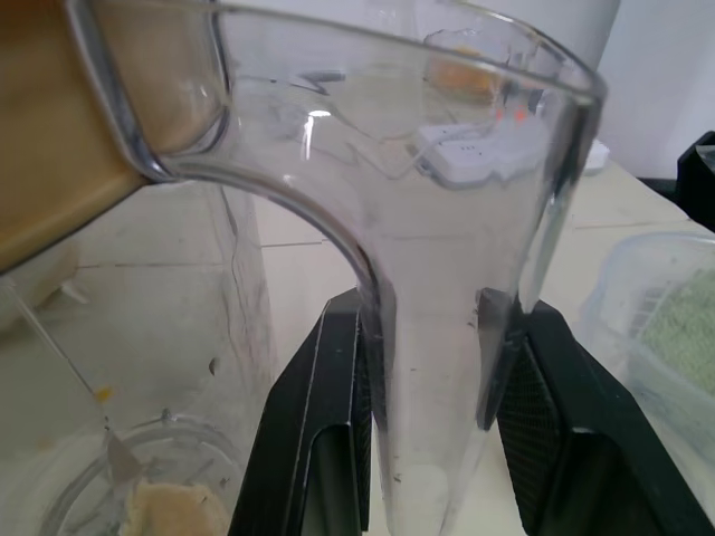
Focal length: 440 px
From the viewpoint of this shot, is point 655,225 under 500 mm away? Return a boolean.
true
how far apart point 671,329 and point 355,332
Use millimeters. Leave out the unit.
240
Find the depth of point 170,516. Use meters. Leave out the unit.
0.133
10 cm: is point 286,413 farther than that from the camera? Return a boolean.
false
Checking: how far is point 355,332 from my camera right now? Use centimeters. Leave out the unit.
7.2
